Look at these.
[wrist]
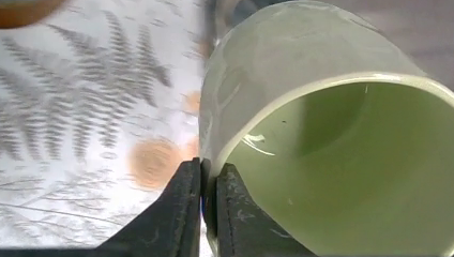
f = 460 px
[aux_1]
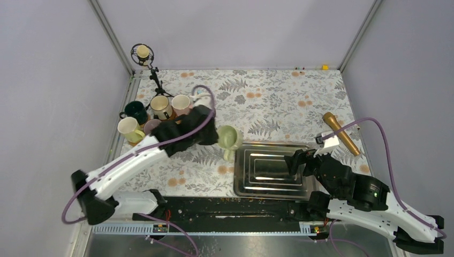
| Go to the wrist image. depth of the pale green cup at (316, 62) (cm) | 13 |
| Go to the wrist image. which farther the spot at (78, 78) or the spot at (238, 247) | spot at (78, 78) |
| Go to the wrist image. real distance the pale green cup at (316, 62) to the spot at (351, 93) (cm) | 8 |
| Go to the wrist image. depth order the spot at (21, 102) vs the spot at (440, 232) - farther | spot at (21, 102) |
